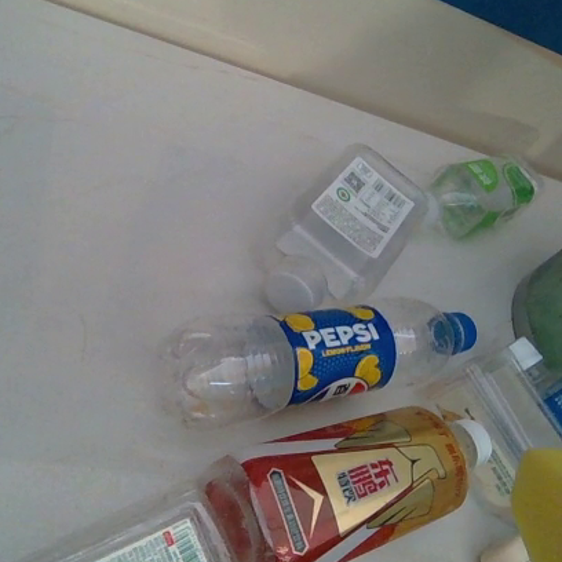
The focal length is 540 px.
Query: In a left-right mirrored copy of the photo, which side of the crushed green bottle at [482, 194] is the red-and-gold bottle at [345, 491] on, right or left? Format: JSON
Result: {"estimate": "right"}
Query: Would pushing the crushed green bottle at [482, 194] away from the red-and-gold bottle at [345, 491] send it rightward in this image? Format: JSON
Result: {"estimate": "yes"}
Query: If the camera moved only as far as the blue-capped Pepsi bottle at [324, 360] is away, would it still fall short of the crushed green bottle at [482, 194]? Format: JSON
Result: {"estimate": "yes"}
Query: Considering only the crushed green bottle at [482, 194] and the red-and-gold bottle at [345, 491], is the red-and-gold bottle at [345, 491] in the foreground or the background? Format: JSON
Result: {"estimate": "the foreground"}
